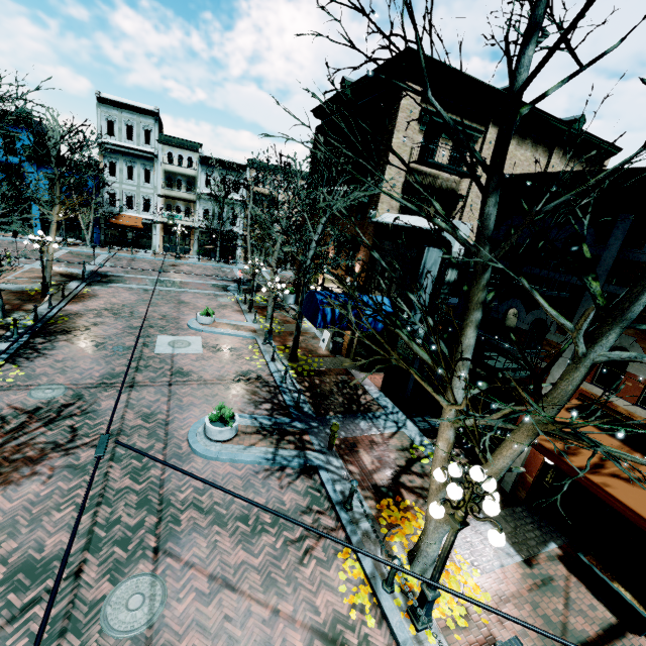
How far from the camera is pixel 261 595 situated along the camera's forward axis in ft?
20.9

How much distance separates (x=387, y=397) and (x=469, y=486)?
9.29 m

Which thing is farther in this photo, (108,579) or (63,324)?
(63,324)

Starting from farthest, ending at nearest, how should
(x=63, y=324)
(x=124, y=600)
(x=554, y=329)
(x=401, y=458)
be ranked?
(x=63, y=324), (x=401, y=458), (x=554, y=329), (x=124, y=600)

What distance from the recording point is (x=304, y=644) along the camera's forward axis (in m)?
5.77

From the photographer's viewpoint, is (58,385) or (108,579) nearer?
(108,579)

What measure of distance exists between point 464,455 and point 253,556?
7.98 m

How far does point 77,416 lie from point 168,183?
32871mm

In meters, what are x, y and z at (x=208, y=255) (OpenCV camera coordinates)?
(-13.77, -8.07, 38.81)

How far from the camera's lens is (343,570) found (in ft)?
23.3

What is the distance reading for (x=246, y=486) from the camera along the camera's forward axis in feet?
28.8

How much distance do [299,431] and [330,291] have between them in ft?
18.9

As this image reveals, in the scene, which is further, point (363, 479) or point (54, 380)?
point (54, 380)

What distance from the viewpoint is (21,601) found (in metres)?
5.64

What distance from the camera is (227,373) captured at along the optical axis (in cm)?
1421

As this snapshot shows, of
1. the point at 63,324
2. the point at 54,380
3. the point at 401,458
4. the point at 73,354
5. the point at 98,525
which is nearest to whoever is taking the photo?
the point at 98,525

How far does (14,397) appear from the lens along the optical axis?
1041cm

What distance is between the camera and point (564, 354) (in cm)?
884

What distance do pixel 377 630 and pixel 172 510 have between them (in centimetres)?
509

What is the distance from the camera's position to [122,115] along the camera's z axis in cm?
3200

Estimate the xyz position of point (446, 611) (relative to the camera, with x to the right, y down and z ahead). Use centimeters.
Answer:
(251, 585, 656)

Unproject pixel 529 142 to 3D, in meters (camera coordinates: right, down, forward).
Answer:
(11.03, -9.63, 17.27)

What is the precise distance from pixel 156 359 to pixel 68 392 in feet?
11.6
